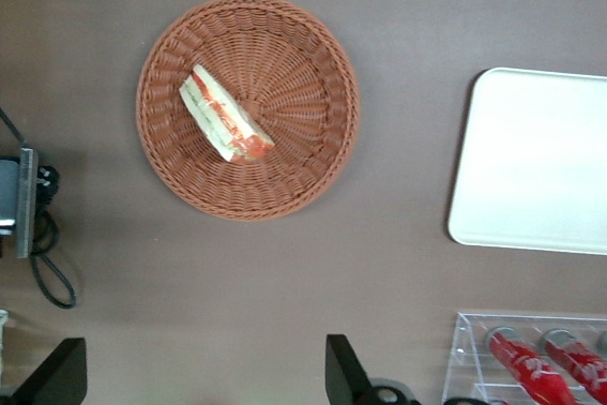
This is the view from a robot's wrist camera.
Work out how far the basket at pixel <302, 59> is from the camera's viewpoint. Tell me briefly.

56.9 centimetres, roughly.

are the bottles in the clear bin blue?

no, they're red

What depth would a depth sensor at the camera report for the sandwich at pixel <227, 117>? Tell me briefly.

It's 49.9 centimetres away.

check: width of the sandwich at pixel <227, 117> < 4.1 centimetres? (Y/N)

N

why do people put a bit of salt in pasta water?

It seasons the pasta as it cooks.

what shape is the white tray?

rectangle with rounded corners

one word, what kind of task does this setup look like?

serving

